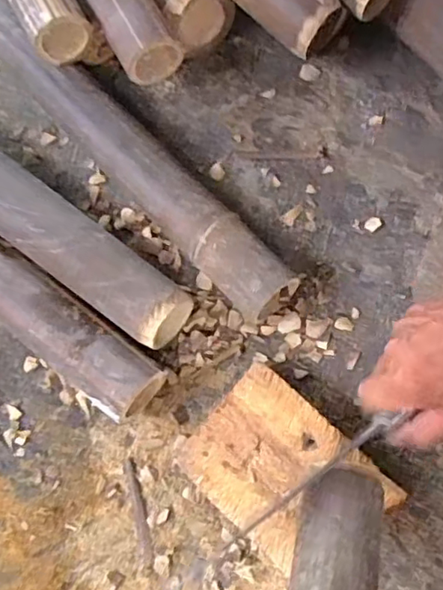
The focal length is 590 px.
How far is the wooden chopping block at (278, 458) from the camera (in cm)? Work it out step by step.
Edge pixels: (249, 368), (399, 507)
Physical size ≈ 17.7 cm
Size in the image = √((399 − 249)² + (507 − 368)²) = 205 px
Distance = focal length × physical size ÷ size in the image = 590 × 17.7 ÷ 205 = 50.9 cm
